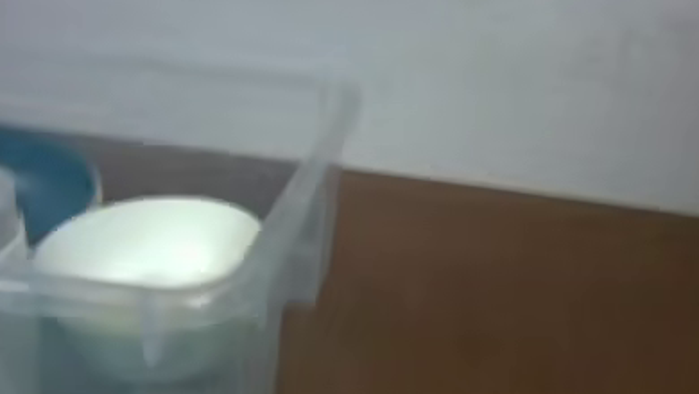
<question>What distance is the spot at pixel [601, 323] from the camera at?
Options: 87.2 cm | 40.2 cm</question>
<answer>40.2 cm</answer>
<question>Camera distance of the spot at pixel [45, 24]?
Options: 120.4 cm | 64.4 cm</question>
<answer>64.4 cm</answer>
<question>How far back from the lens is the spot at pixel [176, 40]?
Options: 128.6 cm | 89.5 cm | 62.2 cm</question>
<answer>62.2 cm</answer>
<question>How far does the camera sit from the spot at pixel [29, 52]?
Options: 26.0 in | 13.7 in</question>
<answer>26.0 in</answer>
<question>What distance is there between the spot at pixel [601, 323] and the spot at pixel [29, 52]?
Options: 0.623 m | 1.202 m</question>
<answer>0.623 m</answer>
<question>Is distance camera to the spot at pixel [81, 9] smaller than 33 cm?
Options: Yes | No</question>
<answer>No</answer>
